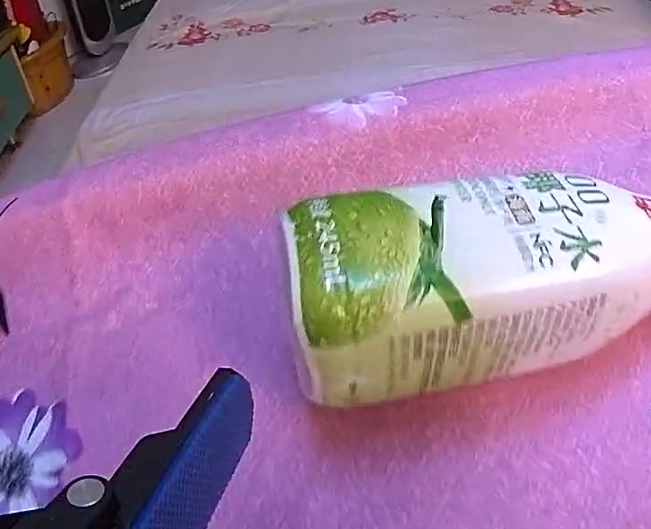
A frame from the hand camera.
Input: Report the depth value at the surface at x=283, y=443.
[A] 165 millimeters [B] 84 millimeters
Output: [A] 165 millimeters
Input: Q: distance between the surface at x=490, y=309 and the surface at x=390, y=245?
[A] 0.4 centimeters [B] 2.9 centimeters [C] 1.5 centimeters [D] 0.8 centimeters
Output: [B] 2.9 centimeters
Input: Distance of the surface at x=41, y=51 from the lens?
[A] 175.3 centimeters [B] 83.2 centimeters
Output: [A] 175.3 centimeters
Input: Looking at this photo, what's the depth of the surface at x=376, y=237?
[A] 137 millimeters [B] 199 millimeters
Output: [A] 137 millimeters
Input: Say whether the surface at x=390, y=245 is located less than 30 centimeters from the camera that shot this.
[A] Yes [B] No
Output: [A] Yes
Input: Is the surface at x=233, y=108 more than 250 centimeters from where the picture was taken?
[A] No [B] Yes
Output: [A] No
